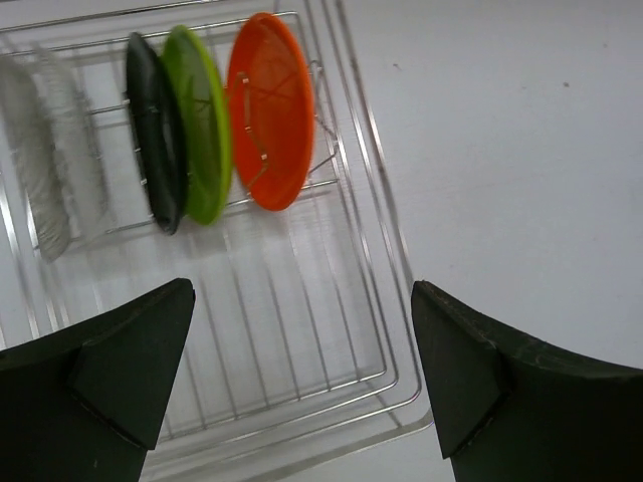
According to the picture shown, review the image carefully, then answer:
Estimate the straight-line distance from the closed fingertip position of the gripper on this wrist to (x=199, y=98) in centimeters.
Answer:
18.8

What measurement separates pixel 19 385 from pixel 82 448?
0.026m

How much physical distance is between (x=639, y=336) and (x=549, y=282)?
133 mm

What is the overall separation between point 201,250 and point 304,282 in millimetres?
107

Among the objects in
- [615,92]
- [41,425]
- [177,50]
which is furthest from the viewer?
[615,92]

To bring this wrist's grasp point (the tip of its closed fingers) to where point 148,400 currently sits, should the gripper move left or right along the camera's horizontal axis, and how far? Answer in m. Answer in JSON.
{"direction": "left", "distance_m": 0.042}

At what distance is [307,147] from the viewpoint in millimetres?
269

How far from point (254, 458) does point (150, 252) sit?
224mm

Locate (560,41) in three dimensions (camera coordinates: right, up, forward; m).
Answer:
(0.288, 0.238, 0.456)

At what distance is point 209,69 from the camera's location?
0.836 feet

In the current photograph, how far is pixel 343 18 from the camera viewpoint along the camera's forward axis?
1.366ft

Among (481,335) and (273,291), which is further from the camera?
(273,291)

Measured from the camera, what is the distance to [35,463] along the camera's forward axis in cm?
7.2

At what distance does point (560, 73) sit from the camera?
454 millimetres

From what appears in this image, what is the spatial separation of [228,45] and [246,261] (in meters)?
0.219

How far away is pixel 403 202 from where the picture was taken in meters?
0.419

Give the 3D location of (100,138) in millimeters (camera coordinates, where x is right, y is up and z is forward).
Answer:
(-204, 102, 374)

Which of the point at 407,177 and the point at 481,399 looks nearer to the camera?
the point at 481,399

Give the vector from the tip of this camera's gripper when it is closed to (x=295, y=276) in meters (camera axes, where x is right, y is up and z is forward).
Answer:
(-0.013, -0.015, 0.248)

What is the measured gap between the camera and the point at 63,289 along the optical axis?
36.4 centimetres

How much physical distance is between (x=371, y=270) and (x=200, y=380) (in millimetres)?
200

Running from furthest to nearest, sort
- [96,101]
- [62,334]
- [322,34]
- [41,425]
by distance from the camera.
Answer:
[322,34], [96,101], [62,334], [41,425]

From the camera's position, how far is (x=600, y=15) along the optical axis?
0.465 m

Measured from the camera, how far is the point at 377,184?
41.5cm

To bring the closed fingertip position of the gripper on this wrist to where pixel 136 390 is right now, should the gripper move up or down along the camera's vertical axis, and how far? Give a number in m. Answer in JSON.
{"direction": "down", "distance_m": 0.022}

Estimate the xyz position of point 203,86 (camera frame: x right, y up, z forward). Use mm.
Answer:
(-75, 107, 266)

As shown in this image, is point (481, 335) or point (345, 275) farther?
point (345, 275)
